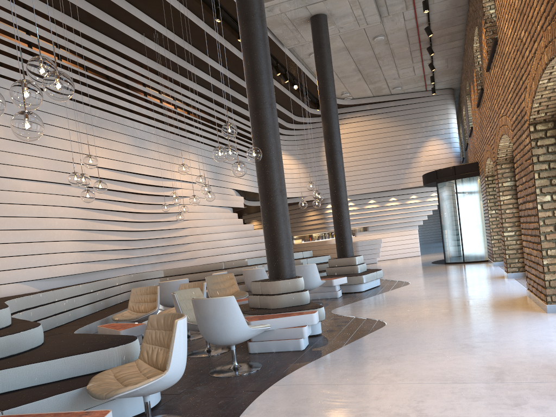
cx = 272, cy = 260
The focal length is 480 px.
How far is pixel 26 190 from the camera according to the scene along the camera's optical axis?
6.84 metres

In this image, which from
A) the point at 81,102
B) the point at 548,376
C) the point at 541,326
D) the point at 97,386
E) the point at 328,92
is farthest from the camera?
the point at 328,92

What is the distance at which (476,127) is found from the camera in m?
12.6

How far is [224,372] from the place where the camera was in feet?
15.2

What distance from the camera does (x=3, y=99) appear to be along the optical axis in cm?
267

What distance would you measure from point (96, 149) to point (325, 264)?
6103mm

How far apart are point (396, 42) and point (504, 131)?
21.1ft

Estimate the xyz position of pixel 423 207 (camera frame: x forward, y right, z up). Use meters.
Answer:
(19.30, 6.08, 2.14)

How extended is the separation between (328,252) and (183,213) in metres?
10.6

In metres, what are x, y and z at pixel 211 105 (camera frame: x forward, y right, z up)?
(12.92, -1.64, 4.19)

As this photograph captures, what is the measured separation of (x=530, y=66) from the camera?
5.11 metres

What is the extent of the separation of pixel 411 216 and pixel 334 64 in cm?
809

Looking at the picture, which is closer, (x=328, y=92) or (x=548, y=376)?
(x=548, y=376)

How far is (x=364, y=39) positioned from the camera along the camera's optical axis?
12.4m

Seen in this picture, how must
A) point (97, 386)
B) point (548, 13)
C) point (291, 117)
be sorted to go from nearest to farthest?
point (97, 386) < point (548, 13) < point (291, 117)

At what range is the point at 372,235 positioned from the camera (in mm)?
19490

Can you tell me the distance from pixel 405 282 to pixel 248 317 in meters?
5.95

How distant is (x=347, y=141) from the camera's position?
1819 centimetres

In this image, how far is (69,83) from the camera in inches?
106

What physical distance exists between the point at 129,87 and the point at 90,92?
1515mm

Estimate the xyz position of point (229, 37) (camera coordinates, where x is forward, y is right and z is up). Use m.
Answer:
(10.82, -0.96, 5.04)

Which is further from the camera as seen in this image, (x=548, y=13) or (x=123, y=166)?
(x=123, y=166)

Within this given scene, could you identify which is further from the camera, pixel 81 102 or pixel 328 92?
pixel 328 92
